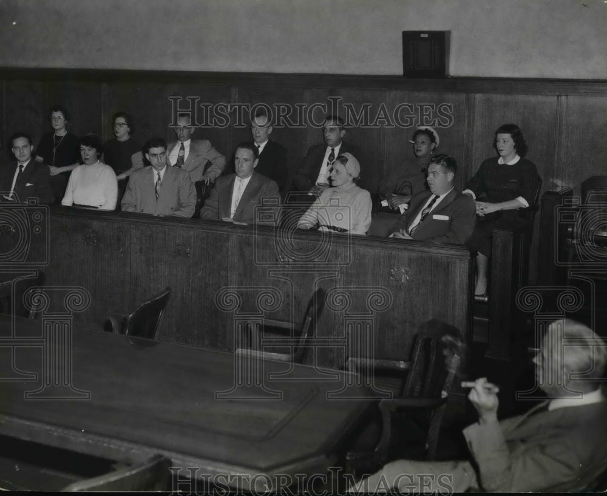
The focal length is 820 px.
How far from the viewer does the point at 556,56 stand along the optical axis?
22.6 feet

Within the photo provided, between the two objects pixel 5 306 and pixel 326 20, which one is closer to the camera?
pixel 5 306

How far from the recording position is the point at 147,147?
6.28m

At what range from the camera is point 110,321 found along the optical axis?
4.14 meters

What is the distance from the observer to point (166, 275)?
504cm

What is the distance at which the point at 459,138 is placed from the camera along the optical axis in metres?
7.38

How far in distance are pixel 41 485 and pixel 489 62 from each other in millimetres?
5324

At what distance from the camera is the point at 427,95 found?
7.45m

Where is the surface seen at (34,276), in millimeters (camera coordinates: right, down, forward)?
(-1443, 153, 4391)

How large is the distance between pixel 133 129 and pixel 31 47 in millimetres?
2019

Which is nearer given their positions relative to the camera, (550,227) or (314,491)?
(314,491)

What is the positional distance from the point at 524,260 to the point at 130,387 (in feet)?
10.6

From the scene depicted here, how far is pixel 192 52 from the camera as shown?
8336mm

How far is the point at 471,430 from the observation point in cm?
260

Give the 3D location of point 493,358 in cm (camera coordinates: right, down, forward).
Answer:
(121, 71, 523)

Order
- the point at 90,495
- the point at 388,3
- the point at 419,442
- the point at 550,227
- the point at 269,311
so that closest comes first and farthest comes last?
the point at 90,495
the point at 419,442
the point at 269,311
the point at 550,227
the point at 388,3

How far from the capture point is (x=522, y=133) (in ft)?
23.3

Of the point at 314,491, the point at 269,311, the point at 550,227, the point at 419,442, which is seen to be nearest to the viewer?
the point at 314,491

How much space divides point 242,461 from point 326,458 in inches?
10.9

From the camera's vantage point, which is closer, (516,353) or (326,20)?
(516,353)

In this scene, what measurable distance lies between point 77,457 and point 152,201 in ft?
8.70

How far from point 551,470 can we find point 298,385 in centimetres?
105

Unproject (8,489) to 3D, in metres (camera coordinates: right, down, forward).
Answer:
(-1.22, 1.00, 3.38)
